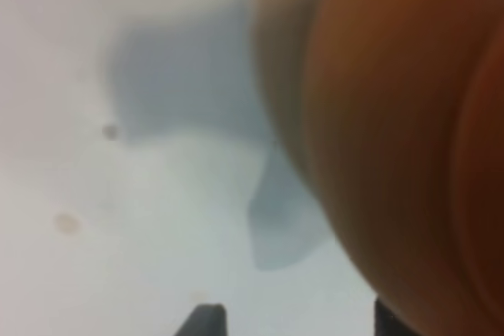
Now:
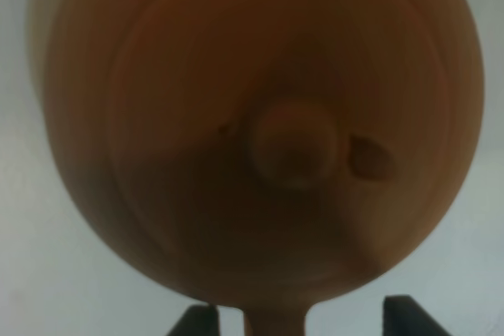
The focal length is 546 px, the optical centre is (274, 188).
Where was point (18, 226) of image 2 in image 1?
[201, 227]
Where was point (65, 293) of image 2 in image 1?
[244, 303]
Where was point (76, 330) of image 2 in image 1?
out of view
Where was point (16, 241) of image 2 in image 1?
[198, 243]
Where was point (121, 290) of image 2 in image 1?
[304, 304]
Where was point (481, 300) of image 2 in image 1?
out of view
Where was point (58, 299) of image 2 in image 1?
[235, 308]
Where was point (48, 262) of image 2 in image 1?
[229, 268]
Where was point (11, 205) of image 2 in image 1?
[196, 204]
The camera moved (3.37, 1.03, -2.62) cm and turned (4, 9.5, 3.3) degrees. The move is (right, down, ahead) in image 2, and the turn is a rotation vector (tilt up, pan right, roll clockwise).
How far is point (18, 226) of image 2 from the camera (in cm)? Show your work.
Match in image 1: (201, 227)
Lens distortion: small
Without the rotation = (201, 227) rotated by (-4, -9.5, -3.3) degrees = (109, 275)
Disparity in x = 109 - 18 = 91 px
Pixels from centre = 109 - 274 = -165 px
Depth = (focal length · move right - pixels from centre · move ahead) / disparity = (546 · 3.37 - (-165) · (-2.62)) / 91 = (1840.02 - 432.3) / 91 = 1407.72 / 91 = 15.5 cm
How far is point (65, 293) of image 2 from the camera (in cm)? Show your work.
Match in image 1: (244, 303)
Lens distortion: small
Without the rotation = (244, 303) rotated by (-4, -9.5, -3.3) degrees = (158, 351)
Disparity in x = 158 - 65 = 93 px
Pixels from centre = 158 - 274 = -116 px
Depth = (focal length · move right - pixels from centre · move ahead) / disparity = (546 · 3.37 - (-116) · (-2.62)) / 93 = (1840.02 - 303.92) / 93 = 1536.1 / 93 = 16.5 cm
